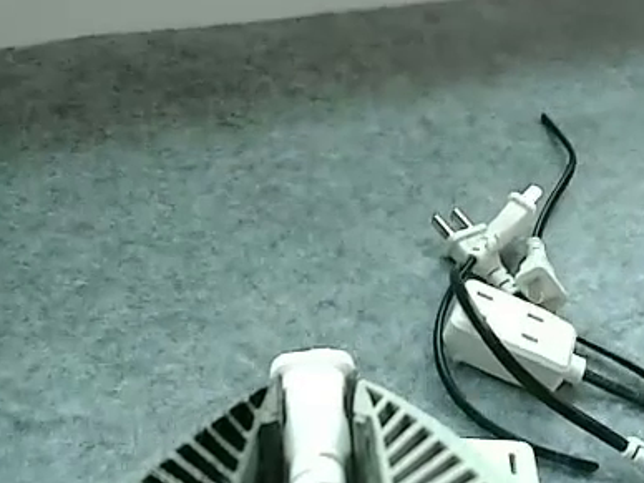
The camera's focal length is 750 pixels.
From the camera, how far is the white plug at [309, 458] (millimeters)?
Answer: 115 millimeters
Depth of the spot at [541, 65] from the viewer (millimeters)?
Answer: 512 millimeters
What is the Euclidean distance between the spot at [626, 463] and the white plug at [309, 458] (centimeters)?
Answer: 20.6 centimeters
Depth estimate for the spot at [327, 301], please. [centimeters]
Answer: 32.1 centimeters
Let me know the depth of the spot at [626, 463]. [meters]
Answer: 0.277 meters
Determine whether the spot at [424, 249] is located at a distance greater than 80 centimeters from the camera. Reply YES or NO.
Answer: NO
